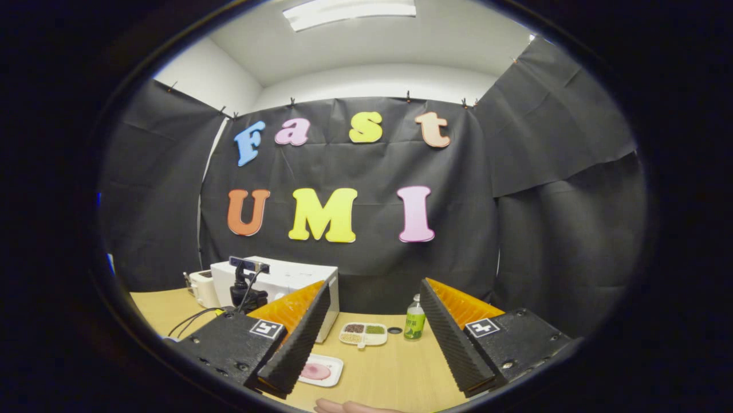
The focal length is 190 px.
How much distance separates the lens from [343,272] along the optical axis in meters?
0.805

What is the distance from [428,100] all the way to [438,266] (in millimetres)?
1089

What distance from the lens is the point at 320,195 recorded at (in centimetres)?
87.8

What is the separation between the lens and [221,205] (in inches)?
33.44

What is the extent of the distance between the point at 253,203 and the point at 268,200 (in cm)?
10.2

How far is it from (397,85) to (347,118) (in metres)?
0.690

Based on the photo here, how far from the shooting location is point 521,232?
56.6 cm

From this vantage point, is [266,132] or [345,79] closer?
[266,132]

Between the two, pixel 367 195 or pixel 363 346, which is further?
pixel 367 195

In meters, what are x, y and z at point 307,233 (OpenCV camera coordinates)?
(-0.296, 0.129, 0.856)

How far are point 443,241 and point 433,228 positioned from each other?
8.7 cm

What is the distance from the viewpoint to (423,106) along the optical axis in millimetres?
906

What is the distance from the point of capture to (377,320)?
619 millimetres

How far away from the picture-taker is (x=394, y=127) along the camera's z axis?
0.897m

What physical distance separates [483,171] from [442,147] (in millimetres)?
260

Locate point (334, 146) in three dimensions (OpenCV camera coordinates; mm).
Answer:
(-177, -382, 902)

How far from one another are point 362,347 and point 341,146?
3.244 feet

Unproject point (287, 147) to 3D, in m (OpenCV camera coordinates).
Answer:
(-0.466, -0.412, 0.931)

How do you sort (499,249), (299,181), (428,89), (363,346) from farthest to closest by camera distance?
1. (428,89)
2. (299,181)
3. (499,249)
4. (363,346)

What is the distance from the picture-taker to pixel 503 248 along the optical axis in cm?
67.3

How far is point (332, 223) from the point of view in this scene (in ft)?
2.797

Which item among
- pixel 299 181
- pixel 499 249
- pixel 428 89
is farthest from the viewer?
pixel 428 89
